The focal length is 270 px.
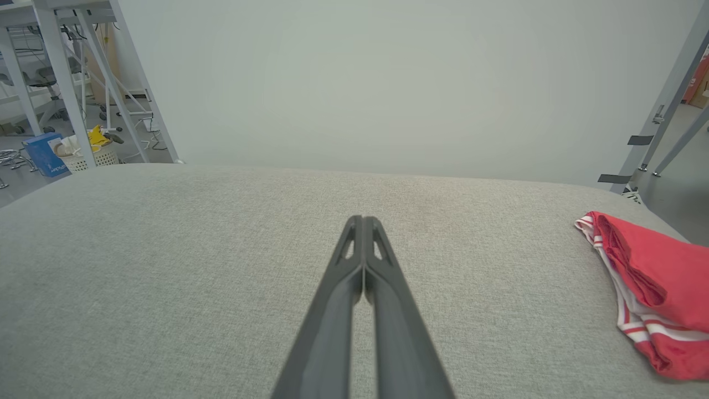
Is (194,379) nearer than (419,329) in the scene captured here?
No

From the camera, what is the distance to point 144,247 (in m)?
0.316

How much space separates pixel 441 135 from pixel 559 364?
51.2cm

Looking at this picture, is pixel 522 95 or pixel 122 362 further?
pixel 522 95

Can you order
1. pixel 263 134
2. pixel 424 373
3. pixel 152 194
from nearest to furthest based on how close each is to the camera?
pixel 424 373, pixel 152 194, pixel 263 134

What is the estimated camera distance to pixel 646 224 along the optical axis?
348 mm

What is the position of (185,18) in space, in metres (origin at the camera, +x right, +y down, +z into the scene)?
(-0.387, -0.420, 0.609)

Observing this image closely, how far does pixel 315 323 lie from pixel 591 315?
11.30 inches

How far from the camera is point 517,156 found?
619 mm

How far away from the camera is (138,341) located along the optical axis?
224mm

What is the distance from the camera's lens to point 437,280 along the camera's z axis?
264 mm

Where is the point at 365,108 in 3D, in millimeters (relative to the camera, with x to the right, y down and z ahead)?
(29, -211, 632)

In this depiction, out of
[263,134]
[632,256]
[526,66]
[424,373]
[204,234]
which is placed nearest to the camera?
[424,373]

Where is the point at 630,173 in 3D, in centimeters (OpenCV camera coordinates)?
(62.4, -5.9, 58.4)

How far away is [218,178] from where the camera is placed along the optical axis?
470 millimetres

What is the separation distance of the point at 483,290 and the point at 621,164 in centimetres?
59.8

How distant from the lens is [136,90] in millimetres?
2613

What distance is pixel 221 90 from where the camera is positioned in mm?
690

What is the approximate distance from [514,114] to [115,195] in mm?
762

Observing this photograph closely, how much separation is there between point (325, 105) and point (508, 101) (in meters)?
0.401

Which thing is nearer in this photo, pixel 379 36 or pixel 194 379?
pixel 194 379

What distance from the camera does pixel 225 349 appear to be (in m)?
0.217

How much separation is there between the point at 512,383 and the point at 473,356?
0.030 m
